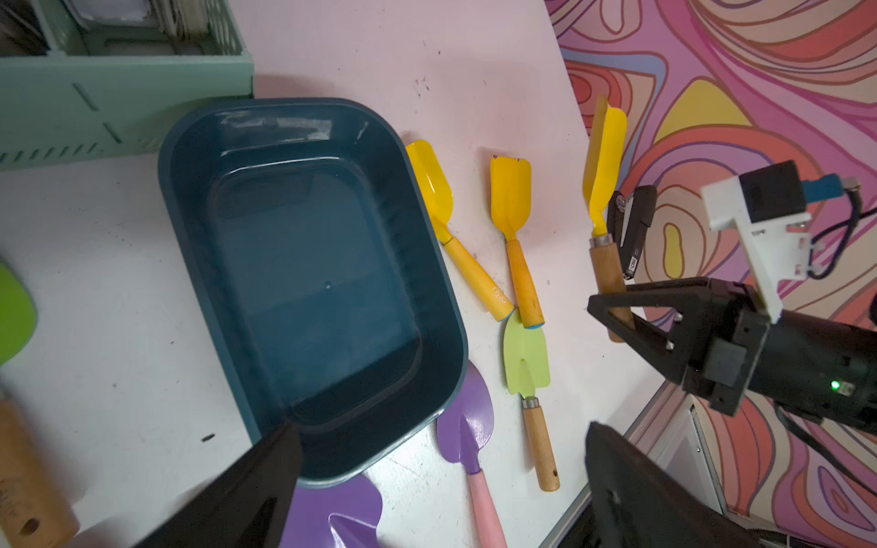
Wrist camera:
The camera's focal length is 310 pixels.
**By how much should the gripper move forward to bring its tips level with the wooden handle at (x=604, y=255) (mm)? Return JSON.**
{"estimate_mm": 182}

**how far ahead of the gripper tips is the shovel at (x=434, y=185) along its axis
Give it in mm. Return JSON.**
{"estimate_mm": 270}

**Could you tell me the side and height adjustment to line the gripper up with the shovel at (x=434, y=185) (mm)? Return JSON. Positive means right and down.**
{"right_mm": -6, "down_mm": -14}

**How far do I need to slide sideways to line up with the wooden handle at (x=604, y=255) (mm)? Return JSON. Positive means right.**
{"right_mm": 145}

